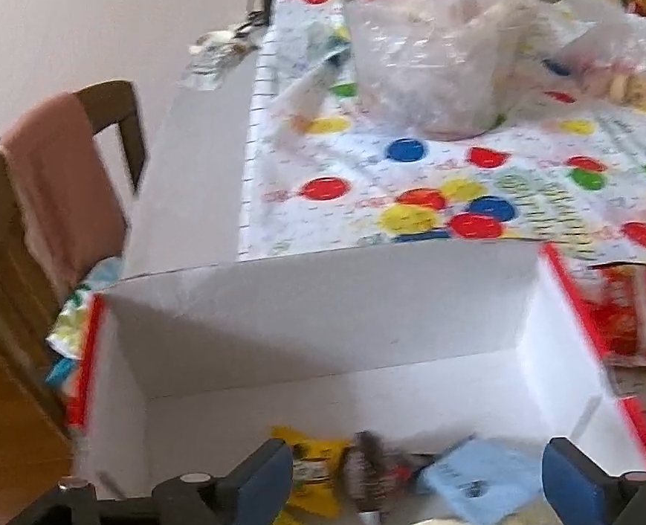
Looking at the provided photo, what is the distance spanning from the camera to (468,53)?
0.551 m

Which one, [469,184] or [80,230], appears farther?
[80,230]

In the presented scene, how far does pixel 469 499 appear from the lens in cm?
27.1

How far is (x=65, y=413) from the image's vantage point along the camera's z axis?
0.702 meters

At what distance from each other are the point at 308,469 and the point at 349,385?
8.2 cm

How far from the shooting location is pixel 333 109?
68.4 cm

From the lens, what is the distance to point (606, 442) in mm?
261

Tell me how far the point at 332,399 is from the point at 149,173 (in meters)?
0.366

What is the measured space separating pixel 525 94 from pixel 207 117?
42.9 centimetres

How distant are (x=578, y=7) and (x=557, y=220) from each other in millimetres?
314

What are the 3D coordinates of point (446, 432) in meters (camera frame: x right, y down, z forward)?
(0.080, 0.112, 0.348)

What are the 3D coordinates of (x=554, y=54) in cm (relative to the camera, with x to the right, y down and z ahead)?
(35.4, -34.1, 79.0)

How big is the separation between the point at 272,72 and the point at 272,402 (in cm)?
52.9

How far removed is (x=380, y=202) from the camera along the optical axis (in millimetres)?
537

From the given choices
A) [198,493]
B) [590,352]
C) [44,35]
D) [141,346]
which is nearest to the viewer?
[198,493]

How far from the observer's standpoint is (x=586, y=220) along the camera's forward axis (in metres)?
0.508

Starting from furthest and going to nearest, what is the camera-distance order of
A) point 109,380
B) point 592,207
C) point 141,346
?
point 592,207 > point 141,346 > point 109,380

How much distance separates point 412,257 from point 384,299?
35 mm

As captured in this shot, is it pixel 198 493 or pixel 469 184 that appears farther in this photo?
pixel 469 184

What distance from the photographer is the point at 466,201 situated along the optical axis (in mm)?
536

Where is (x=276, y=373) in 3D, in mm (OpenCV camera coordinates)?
(-33, 76, 378)

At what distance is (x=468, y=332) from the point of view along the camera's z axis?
0.376 metres

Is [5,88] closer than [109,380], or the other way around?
[109,380]
